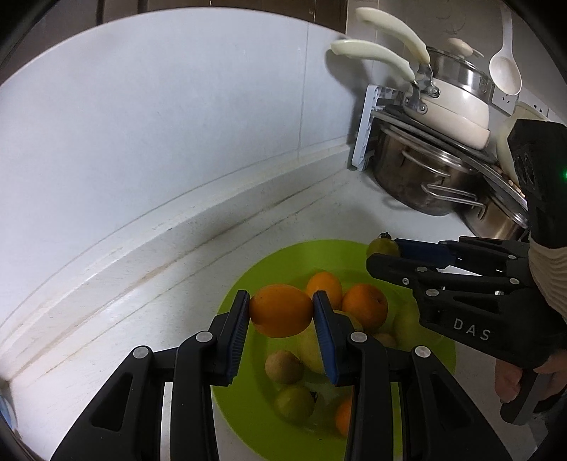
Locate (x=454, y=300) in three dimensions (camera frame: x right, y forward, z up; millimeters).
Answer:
(78, 73, -27)

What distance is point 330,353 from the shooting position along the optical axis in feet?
0.236

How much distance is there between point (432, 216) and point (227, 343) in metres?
0.373

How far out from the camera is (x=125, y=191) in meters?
0.154

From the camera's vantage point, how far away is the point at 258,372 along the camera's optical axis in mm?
142

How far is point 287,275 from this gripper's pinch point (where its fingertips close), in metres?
0.071

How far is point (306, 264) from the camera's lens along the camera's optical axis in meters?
0.211

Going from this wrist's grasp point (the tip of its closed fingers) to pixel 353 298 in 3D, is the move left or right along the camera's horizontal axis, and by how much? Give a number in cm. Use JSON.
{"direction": "right", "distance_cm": 5.7}

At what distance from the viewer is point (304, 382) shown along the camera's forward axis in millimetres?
143

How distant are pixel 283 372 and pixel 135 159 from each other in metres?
0.202

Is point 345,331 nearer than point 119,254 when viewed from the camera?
Yes

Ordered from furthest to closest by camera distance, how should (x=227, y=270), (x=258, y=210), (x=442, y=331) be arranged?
(x=258, y=210) > (x=227, y=270) > (x=442, y=331)

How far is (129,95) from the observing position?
0.108 metres

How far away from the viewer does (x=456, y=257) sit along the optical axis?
123mm

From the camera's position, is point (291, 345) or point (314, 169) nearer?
point (291, 345)

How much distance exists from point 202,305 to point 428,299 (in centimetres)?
18.3

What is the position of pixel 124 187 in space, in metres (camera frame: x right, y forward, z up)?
(-0.138, 0.151, 0.047)

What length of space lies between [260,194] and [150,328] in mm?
199

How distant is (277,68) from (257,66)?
0.027 metres

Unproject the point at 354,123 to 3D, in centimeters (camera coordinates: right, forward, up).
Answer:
(13.6, 34.6, 21.8)

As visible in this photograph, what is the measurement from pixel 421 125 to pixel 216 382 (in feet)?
1.223

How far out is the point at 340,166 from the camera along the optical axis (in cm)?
36.5

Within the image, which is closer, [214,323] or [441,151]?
[214,323]

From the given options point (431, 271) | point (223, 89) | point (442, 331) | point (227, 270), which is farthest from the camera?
point (227, 270)

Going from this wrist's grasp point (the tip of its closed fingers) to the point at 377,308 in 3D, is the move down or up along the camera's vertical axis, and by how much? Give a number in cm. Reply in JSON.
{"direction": "down", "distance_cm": 1.8}

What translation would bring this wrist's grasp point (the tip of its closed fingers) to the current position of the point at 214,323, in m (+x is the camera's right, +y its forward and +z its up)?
(-0.029, -0.042, -0.002)

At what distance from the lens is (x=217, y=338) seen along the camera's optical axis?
0.076m
